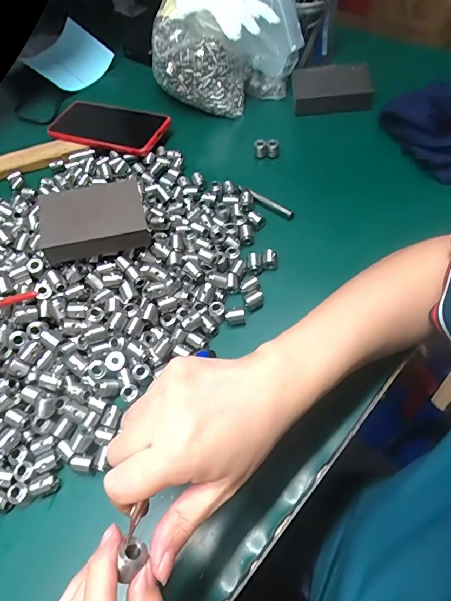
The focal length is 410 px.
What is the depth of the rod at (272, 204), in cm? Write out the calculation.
Edge pixels: (245, 188), (293, 215)
Real span across the view ≈ 6.5 cm
Span in the image = √((293 − 245)² + (215 − 188)²) = 55 px
Depth = focal length × real span ÷ span in the image = 410 × 6.5 ÷ 55 = 48.5 cm
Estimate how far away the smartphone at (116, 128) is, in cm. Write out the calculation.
Edge pixels: (55, 118), (163, 136)
Real span across the view ≈ 15.1 cm
Span in the image = √((163 − 55)² + (136 − 118)²) = 109 px
Depth = focal length × real span ÷ span in the image = 410 × 15.1 ÷ 109 = 56.8 cm
